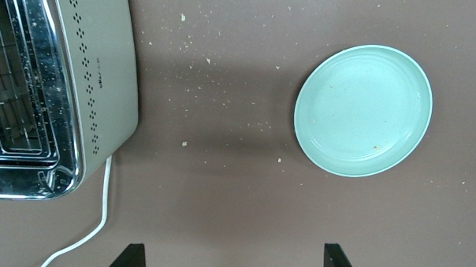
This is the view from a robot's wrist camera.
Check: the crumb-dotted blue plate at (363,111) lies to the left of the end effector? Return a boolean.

False

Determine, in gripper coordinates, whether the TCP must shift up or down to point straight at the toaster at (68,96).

Up.

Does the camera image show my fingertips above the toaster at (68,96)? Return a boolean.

False.

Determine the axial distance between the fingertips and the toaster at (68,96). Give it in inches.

4.4 inches.

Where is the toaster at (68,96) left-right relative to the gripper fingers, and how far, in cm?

15.5 centimeters to the left.

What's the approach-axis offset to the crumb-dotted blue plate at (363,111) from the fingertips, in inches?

11.9 inches.

